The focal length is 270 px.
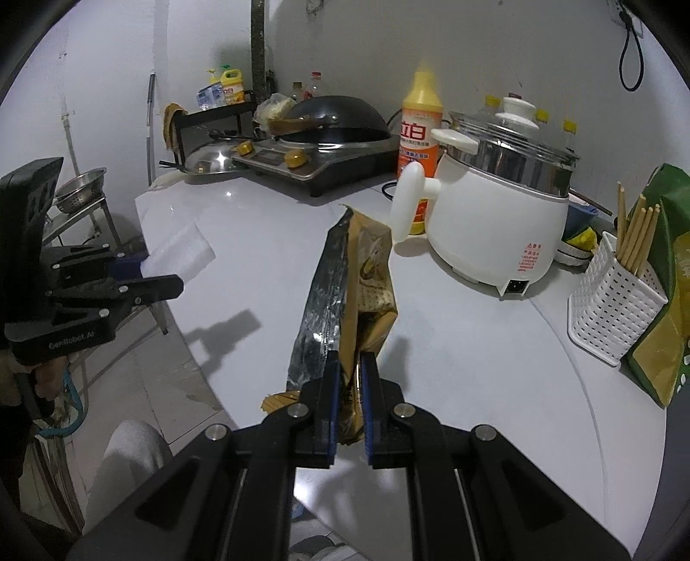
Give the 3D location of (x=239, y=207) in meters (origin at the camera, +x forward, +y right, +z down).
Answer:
(0.462, -0.210, -0.156)

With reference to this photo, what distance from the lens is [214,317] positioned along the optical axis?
10.17 inches

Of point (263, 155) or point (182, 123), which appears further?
point (182, 123)

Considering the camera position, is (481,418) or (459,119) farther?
(459,119)

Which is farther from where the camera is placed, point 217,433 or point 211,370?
point 211,370

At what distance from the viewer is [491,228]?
234mm

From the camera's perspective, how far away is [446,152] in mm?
264

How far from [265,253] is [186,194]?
0.414m

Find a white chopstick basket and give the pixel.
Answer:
[613, 298]

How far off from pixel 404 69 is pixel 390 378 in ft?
2.527

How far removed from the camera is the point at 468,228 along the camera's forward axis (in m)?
0.251

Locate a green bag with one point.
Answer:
[663,275]

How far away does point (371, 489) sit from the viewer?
0.470 ft

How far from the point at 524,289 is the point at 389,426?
28.1 centimetres

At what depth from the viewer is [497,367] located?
0.215m

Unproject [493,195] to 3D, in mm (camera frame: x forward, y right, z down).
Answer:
(218, 139, -90)

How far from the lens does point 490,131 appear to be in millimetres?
194

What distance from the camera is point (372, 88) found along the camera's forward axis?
25.15 inches

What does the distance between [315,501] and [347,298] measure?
14.4cm

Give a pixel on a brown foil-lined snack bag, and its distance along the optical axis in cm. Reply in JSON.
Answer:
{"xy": [367, 284], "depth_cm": 12.5}
